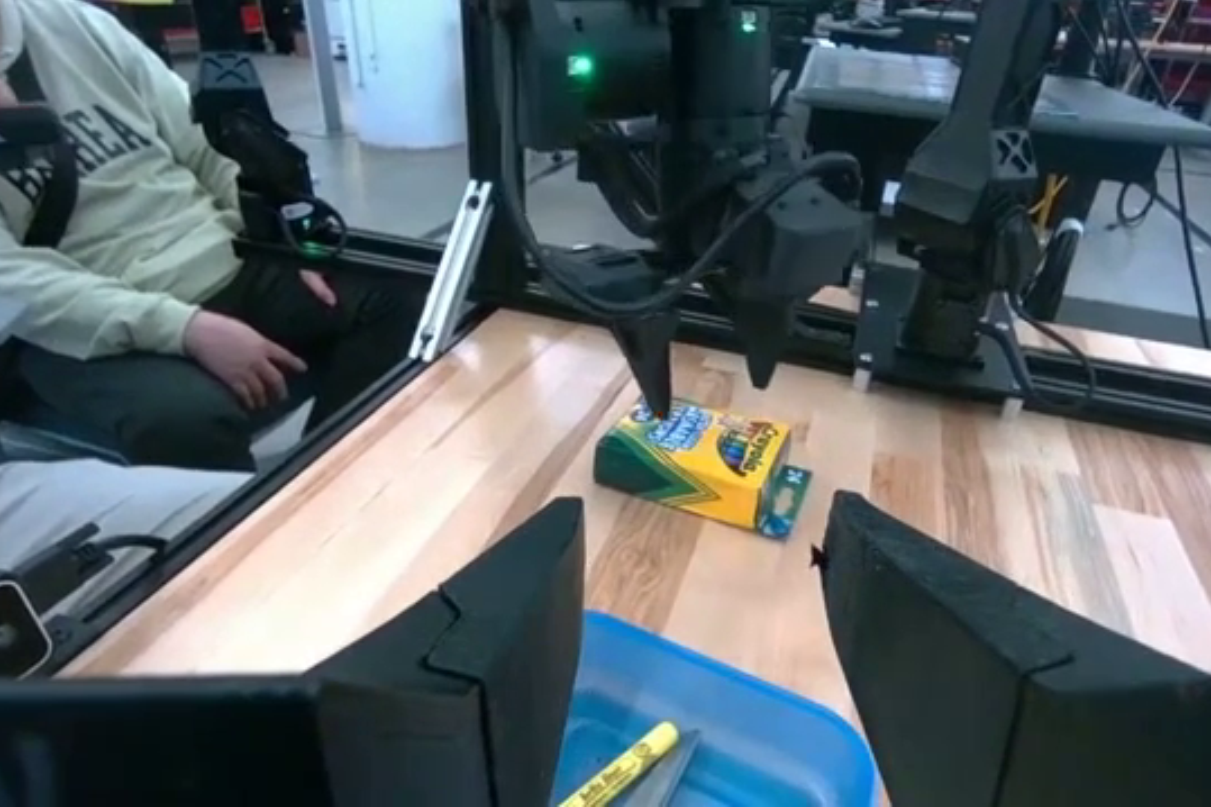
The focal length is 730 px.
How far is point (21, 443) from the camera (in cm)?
104.6
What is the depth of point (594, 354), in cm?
57.2
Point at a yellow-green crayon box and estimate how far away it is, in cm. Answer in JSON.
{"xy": [699, 459], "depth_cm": 40.5}
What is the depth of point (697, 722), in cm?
28.6
